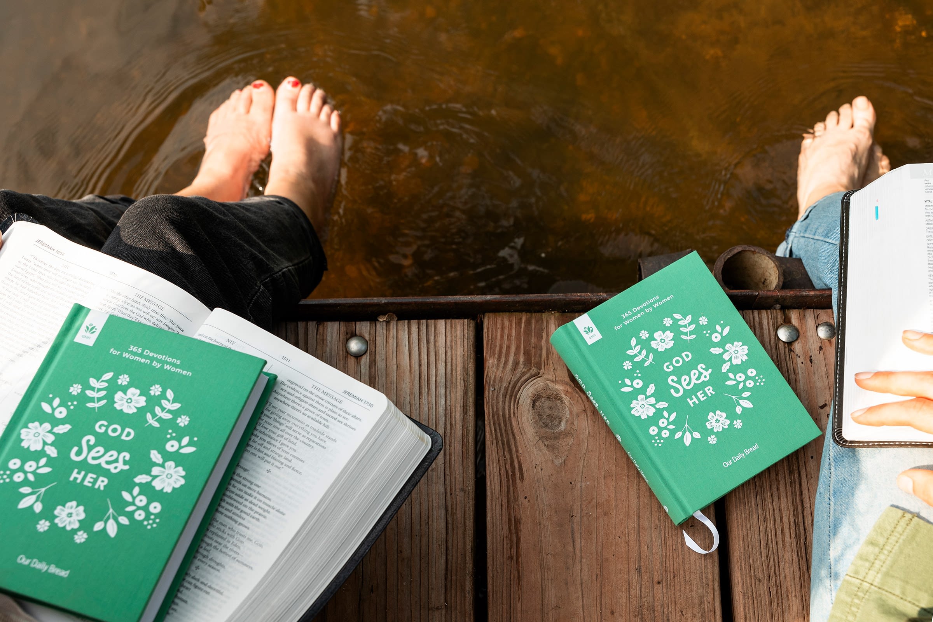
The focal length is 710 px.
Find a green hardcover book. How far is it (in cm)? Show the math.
Pixel: (685, 387)
Edges: (612, 299), (756, 473)
Size in the image = sqrt((756 - 612)^2 + (473 - 299)^2) = 226 px
Physical size: about 17.3 cm
Distance = focal length * physical size / size in the image = 710 * 17.3 / 226 = 54.3 cm
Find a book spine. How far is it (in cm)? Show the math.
Pixel: (618, 420)
Edges: (558, 330), (683, 520)
Size in the image = sqrt((683 - 558)^2 + (520 - 330)^2) = 227 px
Physical size: about 17.4 cm
Distance = focal length * physical size / size in the image = 710 * 17.4 / 227 = 54.4 cm
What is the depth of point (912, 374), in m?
0.49
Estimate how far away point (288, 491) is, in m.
0.44
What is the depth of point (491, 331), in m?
0.59
